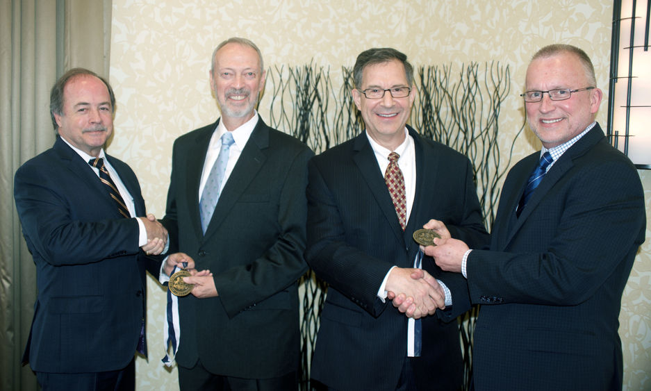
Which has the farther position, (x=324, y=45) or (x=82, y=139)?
(x=324, y=45)

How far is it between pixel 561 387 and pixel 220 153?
5.70 feet

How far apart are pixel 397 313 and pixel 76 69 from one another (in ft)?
6.36

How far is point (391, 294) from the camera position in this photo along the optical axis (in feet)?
6.68

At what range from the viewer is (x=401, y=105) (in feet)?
7.59

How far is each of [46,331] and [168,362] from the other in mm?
586

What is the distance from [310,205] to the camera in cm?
233

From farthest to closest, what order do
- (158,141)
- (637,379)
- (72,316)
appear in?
1. (158,141)
2. (637,379)
3. (72,316)

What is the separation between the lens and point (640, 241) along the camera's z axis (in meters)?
1.83

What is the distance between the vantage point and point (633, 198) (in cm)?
171

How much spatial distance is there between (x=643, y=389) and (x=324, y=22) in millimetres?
3013

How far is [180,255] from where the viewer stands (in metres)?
2.35

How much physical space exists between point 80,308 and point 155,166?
1280 mm

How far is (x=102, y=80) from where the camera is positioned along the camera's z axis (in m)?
2.54

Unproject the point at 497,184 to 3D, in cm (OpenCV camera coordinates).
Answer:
(115, -7, 337)

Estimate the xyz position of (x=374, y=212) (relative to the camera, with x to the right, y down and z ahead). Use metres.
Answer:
(0.21, 0.07, 2.18)

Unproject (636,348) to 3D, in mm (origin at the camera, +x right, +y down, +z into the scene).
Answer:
(1621, 800, 2621)

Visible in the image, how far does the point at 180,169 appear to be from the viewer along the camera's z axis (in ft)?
8.28

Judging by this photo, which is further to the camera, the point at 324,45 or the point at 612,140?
the point at 324,45

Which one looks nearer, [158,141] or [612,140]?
[612,140]

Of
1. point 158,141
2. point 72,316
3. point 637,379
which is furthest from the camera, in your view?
point 158,141

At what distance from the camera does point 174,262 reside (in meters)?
2.35

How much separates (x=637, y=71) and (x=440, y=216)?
1.22 meters
